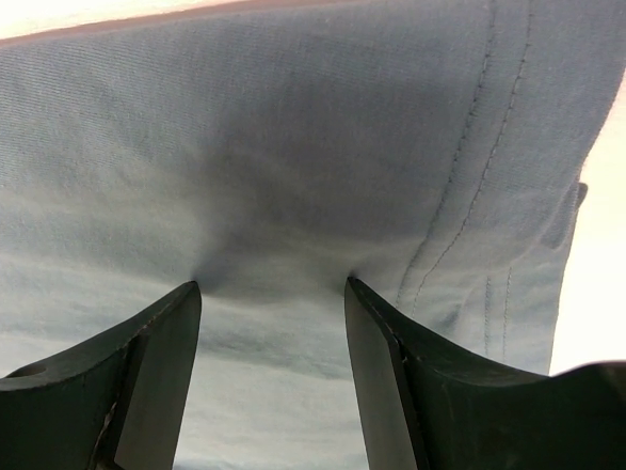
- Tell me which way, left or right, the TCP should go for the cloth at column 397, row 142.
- right
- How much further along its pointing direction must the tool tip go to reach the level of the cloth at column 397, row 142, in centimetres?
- 0.6 cm
